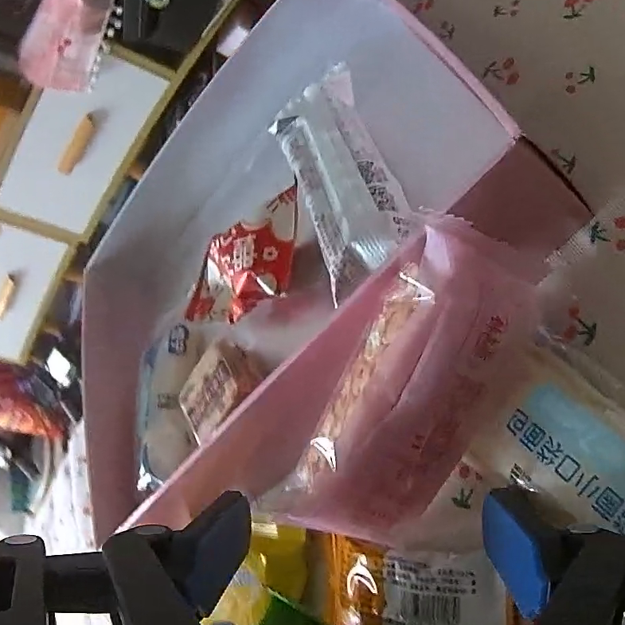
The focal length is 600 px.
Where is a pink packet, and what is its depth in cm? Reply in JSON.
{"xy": [431, 368], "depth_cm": 14.2}
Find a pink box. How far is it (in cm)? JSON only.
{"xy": [457, 156], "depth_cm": 20.8}
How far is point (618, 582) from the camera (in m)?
0.075
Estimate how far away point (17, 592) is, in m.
0.066
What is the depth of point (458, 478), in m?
0.178
